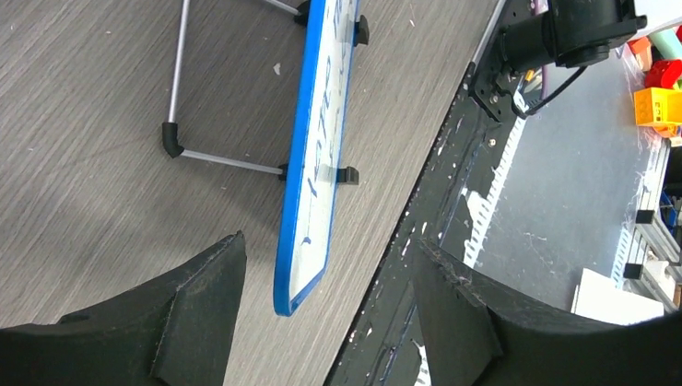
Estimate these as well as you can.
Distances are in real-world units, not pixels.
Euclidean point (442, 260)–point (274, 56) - 28.9 cm.
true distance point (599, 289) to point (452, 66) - 43.8 cm.
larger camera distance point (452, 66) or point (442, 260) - Point (452, 66).
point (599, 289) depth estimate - 63.4 cm.
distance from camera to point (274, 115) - 34.9 cm.
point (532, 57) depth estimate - 49.7 cm.
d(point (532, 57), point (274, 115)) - 34.6 cm.
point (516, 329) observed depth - 6.3 cm.
